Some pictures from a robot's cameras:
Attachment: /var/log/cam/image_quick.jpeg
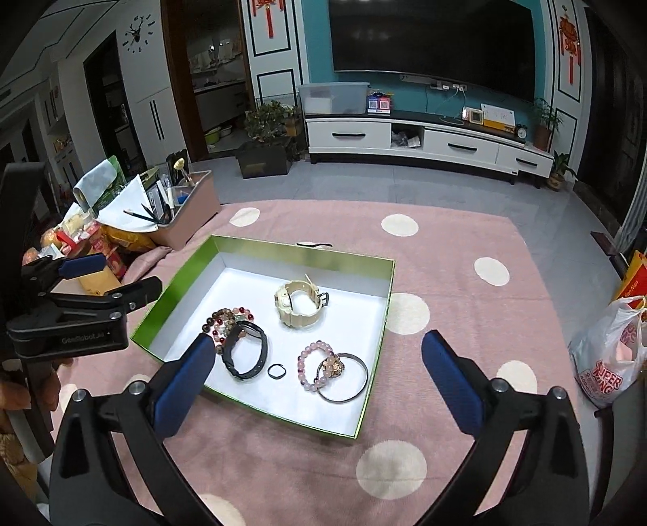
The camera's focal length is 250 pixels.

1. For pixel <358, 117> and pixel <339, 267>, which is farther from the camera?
That's pixel <358, 117>.
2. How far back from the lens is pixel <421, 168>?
1.66 meters from the camera.
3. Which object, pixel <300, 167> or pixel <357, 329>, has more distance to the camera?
Pixel <300, 167> is deeper.
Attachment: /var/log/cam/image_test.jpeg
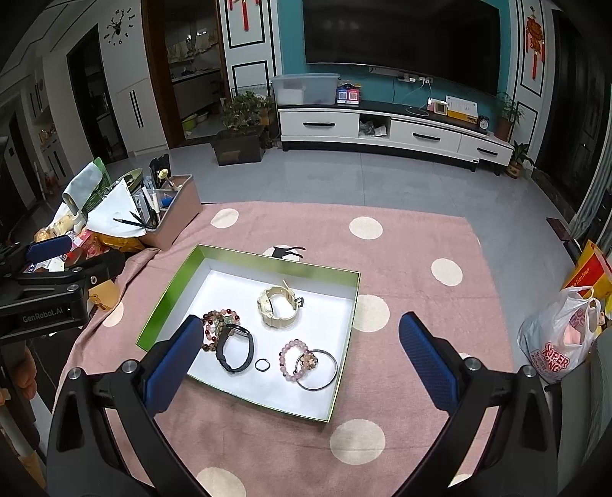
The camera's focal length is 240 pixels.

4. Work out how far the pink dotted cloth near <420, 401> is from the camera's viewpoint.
It's 0.25 meters away.
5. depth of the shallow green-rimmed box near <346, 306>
Close to 0.36 meters.
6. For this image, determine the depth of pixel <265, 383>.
Maybe 0.29 meters.
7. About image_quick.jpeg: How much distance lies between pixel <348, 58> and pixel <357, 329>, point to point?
I get 1.93 meters.
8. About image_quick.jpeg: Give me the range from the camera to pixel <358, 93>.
1.38 meters, roughly.
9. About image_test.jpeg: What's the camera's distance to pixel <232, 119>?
Somewhere near 1.68 meters.
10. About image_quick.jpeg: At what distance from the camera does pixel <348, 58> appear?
Estimated at 1.38 meters.
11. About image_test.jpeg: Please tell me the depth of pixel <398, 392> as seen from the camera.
Around 0.26 meters.
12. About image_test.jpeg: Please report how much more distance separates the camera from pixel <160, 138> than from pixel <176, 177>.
1.60 meters.
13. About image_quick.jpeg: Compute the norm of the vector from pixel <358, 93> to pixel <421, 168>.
It comes to 0.72 meters.
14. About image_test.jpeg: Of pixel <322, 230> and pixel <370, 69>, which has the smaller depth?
Pixel <322, 230> sits closer.
